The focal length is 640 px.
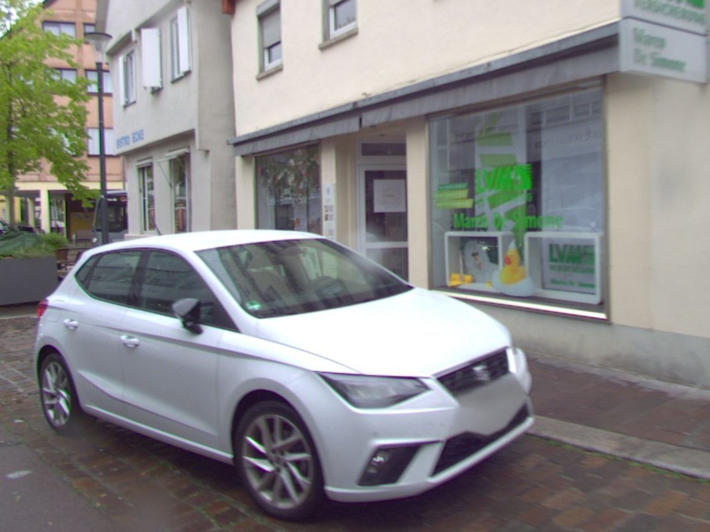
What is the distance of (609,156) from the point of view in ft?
17.8

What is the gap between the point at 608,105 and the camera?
5301 millimetres

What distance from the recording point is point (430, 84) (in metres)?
7.18

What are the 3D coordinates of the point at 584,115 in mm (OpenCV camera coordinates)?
(2326, -1484, 6242)

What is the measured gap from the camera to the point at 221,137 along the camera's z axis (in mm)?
14156

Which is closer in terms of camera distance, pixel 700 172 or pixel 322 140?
pixel 700 172

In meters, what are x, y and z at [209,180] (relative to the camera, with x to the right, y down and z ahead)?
(-3.06, -1.79, 14.10)

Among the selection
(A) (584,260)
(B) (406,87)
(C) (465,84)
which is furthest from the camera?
(B) (406,87)

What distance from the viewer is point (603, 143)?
20.0 ft

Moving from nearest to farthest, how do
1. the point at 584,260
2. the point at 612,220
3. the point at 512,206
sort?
the point at 612,220 → the point at 584,260 → the point at 512,206

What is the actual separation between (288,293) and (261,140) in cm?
705

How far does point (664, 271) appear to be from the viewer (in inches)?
197

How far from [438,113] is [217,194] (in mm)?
7745

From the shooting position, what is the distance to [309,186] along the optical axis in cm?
1124

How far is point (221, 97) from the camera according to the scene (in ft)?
46.1

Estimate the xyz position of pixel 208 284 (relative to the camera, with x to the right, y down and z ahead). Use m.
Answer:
(-0.83, 0.10, 3.85)

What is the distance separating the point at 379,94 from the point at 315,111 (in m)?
1.92

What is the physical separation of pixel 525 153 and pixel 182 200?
1132 centimetres

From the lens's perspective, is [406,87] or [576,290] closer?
[576,290]

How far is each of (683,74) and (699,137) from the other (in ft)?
1.62

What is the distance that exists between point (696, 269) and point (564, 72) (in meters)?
2.06

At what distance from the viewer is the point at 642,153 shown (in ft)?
16.7

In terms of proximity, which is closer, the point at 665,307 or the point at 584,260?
the point at 665,307
